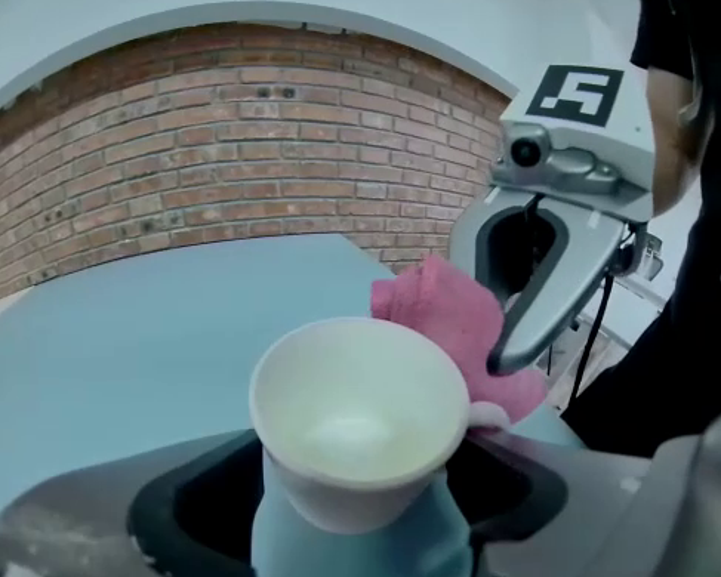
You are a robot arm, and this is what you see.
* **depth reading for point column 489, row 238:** 11.8 cm
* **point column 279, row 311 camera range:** 29.1 cm
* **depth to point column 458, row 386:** 8.7 cm
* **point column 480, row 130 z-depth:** 78.8 cm
